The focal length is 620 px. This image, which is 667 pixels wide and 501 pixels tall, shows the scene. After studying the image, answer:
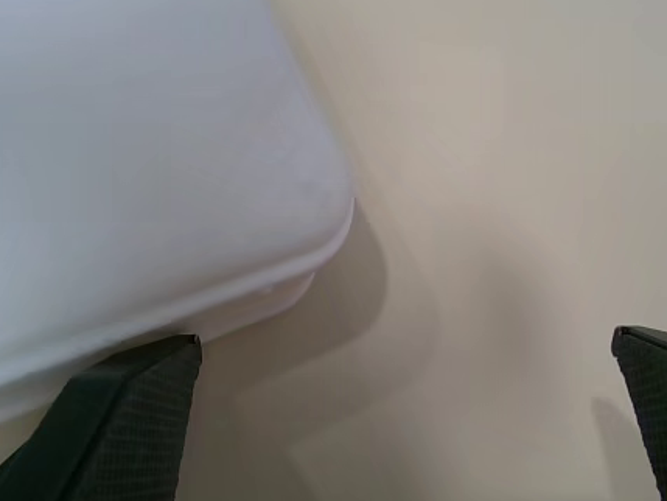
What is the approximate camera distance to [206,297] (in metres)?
0.088

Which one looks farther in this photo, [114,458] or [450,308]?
[450,308]

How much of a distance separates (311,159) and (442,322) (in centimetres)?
4.3

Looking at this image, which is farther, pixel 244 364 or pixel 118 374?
pixel 244 364

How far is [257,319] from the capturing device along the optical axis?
107mm

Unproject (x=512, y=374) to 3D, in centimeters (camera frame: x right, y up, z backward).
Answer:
(3.5, -2.4, -11.8)

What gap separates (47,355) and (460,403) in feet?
0.234

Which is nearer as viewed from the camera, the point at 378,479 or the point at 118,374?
the point at 118,374

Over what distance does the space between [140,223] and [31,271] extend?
0.015 metres

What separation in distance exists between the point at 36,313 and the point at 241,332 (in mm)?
35

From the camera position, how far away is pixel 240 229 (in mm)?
90

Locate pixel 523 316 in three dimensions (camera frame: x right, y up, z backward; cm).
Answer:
(3.9, -1.4, -12.5)

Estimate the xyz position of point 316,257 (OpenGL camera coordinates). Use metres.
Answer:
(-0.003, -0.001, -0.099)

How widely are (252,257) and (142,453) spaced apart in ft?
0.104

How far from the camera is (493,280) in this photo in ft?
0.416

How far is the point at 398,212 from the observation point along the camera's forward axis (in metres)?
0.128

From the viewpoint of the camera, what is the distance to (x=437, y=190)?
134mm

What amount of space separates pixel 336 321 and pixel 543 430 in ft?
0.147

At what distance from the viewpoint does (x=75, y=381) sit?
71mm

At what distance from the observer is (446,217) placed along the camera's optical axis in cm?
13.1

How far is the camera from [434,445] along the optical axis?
4.24 inches
